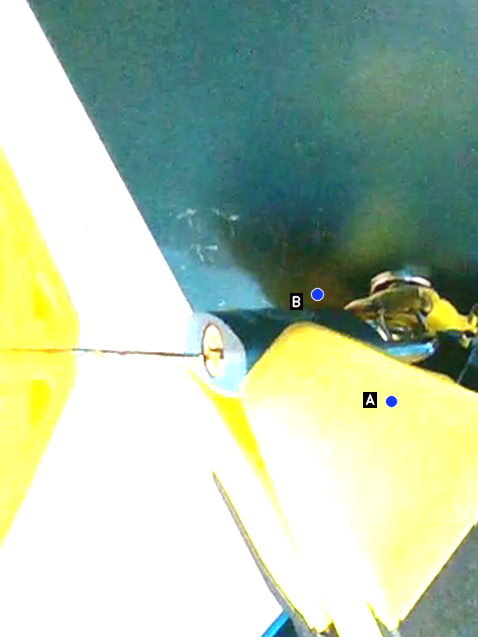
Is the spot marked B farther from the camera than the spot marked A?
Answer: Yes.
